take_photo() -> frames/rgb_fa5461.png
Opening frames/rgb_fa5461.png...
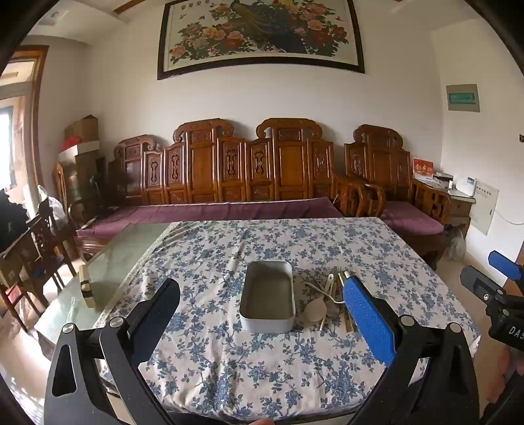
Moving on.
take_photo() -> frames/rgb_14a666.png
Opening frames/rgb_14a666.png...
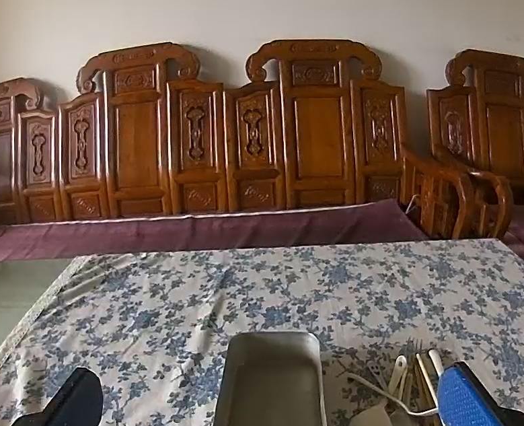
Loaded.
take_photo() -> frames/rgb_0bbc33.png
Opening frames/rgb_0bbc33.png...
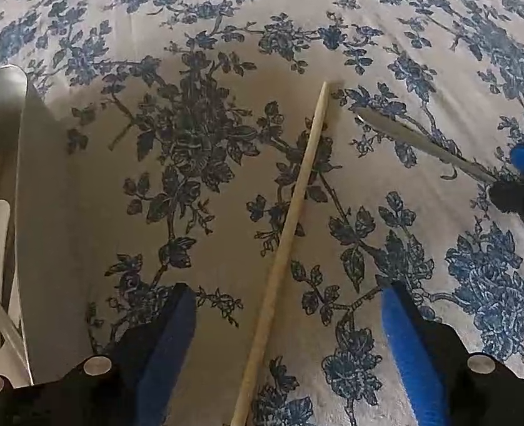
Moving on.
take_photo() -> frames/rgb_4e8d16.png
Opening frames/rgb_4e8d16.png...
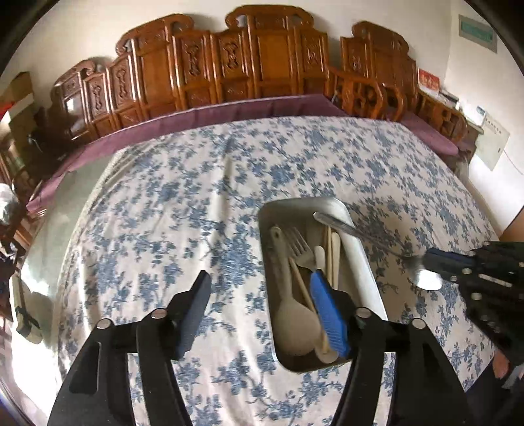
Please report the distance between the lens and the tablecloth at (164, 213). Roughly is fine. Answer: 337 millimeters.
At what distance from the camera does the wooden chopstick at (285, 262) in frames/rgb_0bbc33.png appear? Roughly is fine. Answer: 167 millimeters.
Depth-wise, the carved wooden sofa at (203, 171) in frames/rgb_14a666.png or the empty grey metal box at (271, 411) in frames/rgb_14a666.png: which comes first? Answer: The empty grey metal box.
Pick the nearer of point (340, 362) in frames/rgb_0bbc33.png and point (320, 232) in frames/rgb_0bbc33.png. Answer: Point (340, 362) in frames/rgb_0bbc33.png.
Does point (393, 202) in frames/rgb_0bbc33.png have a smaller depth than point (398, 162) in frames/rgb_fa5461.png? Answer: Yes.
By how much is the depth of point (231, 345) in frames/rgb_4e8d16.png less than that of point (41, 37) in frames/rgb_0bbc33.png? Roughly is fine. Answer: 46 millimeters.
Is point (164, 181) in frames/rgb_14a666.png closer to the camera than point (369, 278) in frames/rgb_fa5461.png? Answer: No.
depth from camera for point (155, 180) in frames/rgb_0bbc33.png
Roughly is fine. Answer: 189 millimeters.
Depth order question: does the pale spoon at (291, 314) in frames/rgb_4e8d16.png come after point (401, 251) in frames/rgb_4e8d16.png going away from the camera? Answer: No.
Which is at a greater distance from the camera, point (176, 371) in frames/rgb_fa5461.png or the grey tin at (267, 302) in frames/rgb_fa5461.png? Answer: The grey tin at (267, 302) in frames/rgb_fa5461.png.
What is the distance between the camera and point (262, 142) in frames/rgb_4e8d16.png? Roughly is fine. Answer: 471 millimeters.
